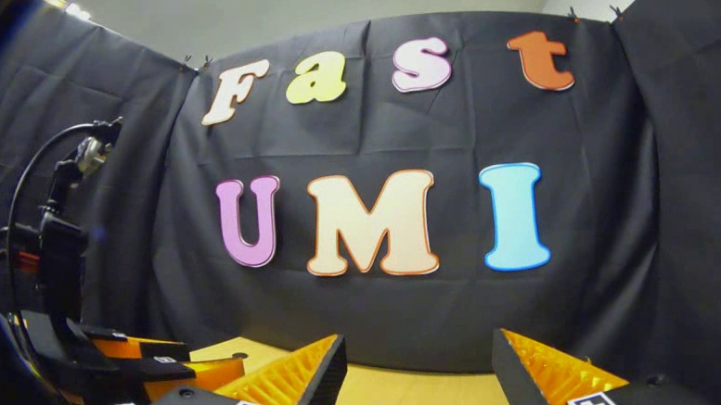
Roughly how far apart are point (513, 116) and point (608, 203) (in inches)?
15.45

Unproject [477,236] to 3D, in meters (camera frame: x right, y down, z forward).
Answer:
(0.291, 0.099, 0.702)

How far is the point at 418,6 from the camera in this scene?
195.4cm

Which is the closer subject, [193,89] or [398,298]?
[398,298]

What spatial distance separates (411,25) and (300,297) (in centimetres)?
110.4

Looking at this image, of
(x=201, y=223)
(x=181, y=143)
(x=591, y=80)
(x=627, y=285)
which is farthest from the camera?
(x=181, y=143)

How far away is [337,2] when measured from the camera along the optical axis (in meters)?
1.94

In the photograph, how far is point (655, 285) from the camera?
0.52 metres

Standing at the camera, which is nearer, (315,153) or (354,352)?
(354,352)

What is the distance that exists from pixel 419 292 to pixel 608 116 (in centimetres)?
81.6

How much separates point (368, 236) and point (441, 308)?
283 millimetres

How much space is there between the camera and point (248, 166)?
0.95m

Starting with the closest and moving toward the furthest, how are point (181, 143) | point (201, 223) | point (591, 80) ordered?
1. point (591, 80)
2. point (201, 223)
3. point (181, 143)

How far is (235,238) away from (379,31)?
961 millimetres

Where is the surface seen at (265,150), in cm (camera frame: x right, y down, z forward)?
(-31.9, -19.2, 94.8)

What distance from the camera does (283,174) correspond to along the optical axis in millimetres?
901

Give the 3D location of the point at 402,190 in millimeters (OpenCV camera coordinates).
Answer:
(110, -36, 785)

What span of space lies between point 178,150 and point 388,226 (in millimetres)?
987

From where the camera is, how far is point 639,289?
1.772 ft

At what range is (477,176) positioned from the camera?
73.5cm

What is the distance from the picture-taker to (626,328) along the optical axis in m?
0.54

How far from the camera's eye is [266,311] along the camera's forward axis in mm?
840

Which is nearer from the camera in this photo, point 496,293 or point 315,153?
point 496,293
